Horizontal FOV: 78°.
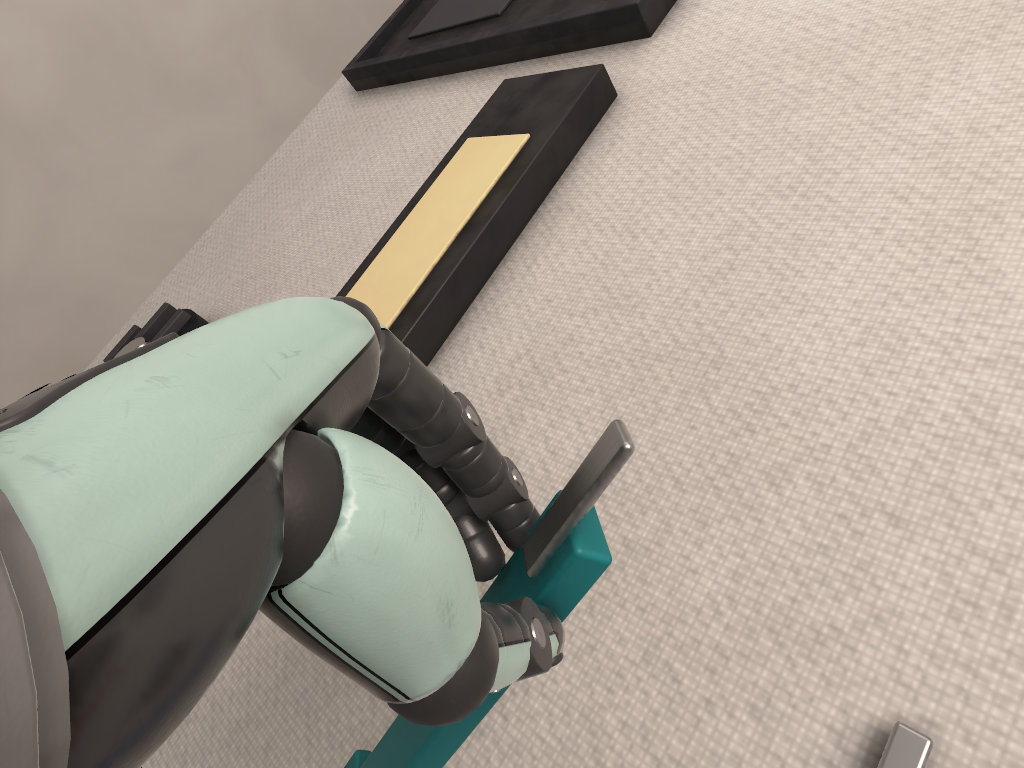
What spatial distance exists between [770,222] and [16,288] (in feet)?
6.92

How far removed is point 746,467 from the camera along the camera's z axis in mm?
318

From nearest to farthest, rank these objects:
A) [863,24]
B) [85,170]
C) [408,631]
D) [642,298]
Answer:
1. [408,631]
2. [642,298]
3. [863,24]
4. [85,170]

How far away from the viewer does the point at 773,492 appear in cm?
30.4

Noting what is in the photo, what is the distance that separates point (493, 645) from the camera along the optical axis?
11.7 cm

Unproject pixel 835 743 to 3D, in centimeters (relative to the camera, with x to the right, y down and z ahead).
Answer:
(12.2, 13.5, 23.9)

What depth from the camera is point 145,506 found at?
6.2cm

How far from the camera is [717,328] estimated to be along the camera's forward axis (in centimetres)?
37.5

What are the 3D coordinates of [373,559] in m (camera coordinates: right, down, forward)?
(-0.019, 0.024, 0.088)

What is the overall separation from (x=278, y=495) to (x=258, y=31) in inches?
96.41

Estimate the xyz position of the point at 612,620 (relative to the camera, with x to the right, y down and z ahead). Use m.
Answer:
(0.049, 0.115, 0.310)

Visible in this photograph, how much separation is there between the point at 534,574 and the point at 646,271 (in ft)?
1.00

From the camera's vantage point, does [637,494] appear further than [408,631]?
Yes

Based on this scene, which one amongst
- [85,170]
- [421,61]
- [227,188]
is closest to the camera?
[421,61]

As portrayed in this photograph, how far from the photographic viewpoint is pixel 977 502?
0.26 m

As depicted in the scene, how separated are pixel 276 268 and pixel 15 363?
157.6 cm

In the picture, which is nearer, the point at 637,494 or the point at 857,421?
the point at 857,421

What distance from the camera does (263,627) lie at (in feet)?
1.42

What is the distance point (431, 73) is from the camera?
0.84 m

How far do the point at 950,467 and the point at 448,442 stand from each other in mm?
229

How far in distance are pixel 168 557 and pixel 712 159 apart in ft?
1.56

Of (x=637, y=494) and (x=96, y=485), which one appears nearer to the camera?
(x=96, y=485)

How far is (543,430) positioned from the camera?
401 mm
